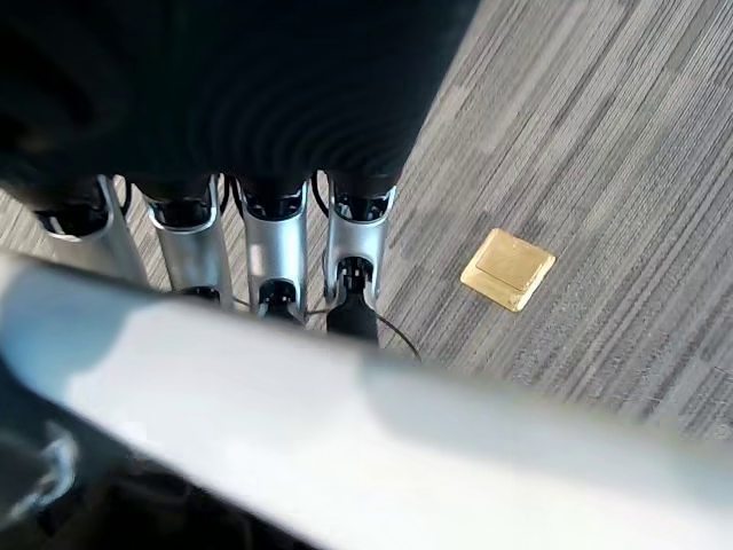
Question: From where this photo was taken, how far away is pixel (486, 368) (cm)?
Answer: 65.1 centimetres

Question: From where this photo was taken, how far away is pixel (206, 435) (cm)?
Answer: 5.6 centimetres

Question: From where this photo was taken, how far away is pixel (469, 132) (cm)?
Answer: 68.8 centimetres

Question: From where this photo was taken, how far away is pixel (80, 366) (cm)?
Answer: 6.5 centimetres

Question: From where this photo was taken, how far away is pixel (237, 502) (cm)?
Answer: 5.0 centimetres

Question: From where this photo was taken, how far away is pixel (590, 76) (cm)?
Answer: 62.2 centimetres

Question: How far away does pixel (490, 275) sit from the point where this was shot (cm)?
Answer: 65.8 centimetres

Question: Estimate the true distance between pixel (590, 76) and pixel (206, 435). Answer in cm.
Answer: 81.7 centimetres

